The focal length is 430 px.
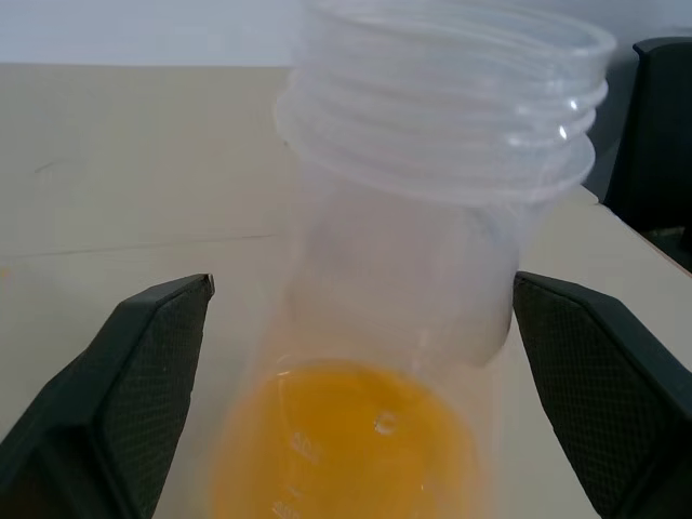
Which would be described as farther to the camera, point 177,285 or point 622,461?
point 177,285

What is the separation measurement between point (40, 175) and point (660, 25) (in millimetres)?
969

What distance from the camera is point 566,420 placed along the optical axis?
0.074m

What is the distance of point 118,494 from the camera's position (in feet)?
0.192

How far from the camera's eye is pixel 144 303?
0.074m

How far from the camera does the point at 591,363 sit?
6.9cm

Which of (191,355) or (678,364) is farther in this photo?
(191,355)

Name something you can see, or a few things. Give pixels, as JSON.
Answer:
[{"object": "flask", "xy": [433, 271]}]

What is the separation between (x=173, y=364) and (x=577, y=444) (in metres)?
0.071

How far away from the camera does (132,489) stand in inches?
2.40

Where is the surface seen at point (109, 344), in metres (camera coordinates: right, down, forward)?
(-0.035, 0.013, 0.063)

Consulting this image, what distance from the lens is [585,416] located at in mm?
70

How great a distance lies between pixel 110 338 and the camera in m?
0.064

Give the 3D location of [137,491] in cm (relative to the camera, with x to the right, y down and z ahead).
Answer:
(-3.0, 3.5, 6.3)

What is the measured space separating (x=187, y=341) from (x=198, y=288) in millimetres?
14

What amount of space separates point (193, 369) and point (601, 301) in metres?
0.079

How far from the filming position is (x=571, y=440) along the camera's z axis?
0.072 metres
